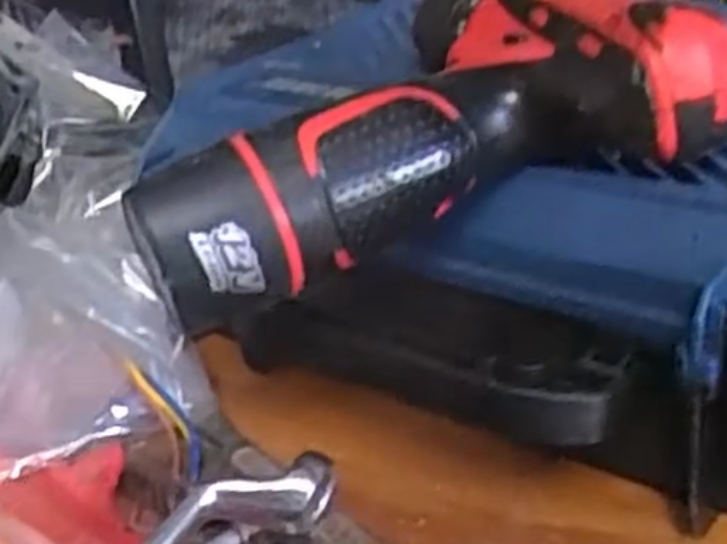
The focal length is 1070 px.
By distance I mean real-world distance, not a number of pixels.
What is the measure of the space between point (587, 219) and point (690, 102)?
0.160 ft

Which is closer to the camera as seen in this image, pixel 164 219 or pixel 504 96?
pixel 164 219

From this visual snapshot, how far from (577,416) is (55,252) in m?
0.221

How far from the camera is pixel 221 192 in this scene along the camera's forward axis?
308 mm

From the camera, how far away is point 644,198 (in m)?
0.329

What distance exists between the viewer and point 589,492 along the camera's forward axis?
371mm

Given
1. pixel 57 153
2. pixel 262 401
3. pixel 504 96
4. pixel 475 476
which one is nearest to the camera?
pixel 504 96

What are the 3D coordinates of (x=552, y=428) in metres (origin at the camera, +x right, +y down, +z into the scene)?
(0.055, 0.045, 0.314)

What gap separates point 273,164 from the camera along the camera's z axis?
31.0cm

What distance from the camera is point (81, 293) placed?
16.78 inches

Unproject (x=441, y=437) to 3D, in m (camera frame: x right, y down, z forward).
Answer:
(0.029, 0.062, 0.404)

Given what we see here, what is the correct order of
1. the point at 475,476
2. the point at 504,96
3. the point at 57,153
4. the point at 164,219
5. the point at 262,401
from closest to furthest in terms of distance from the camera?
1. the point at 164,219
2. the point at 504,96
3. the point at 475,476
4. the point at 262,401
5. the point at 57,153

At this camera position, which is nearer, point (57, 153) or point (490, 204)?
point (490, 204)

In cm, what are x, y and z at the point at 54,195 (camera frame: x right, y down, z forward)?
(-14.8, -3.7, 51.0)

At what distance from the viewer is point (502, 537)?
355mm

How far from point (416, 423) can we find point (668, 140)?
0.153m

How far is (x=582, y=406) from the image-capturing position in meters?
0.309

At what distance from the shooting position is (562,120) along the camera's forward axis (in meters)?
0.326

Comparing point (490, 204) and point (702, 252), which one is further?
point (490, 204)

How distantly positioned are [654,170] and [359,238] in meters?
0.093

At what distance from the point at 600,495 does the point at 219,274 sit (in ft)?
0.517

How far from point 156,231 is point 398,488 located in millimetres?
136

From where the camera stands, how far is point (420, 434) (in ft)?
1.334
